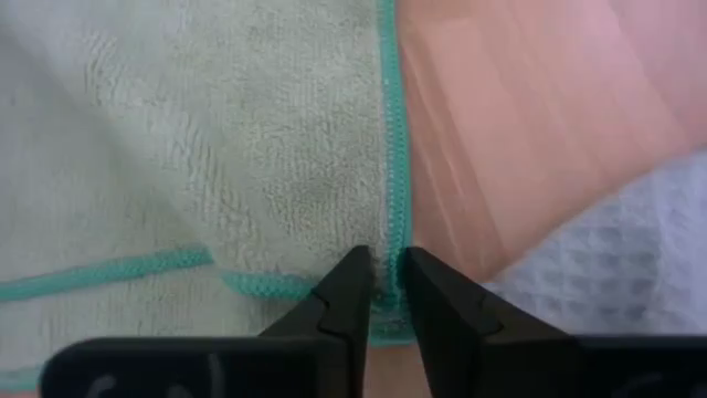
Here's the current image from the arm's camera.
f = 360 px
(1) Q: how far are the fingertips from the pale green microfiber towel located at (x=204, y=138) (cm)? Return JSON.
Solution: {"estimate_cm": 7.3}
